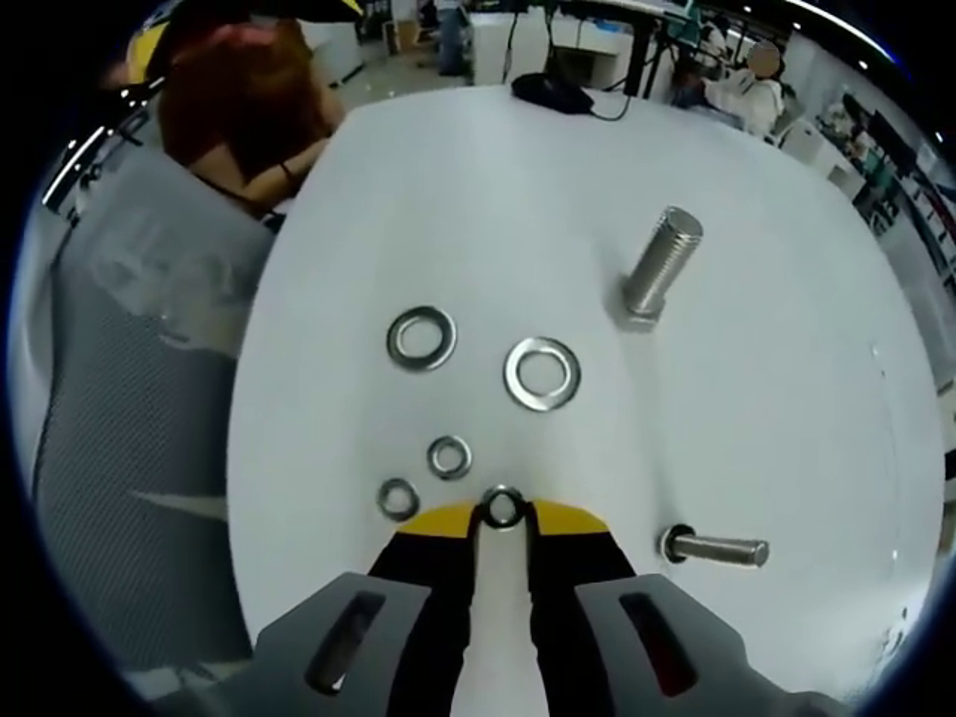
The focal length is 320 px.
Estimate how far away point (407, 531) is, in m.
0.081
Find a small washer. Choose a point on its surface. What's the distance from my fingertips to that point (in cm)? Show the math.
Where the fingertips would meet: at (498, 508), depth ≈ 12.5 cm
Small washer: at (416, 314), depth ≈ 16.1 cm
Ahead = object depth − fingertip depth = 16.1 − 12.5 = 3.6 cm
Right of the fingertips ≈ -4.2 cm
Down from the fingertips ≈ -8.8 cm
Distance = √(ahead² + right² + down²) = √(3.6² + (-4.2)² + (-8.8)²) = 10.4 cm
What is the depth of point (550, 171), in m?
0.214
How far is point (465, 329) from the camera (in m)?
0.158
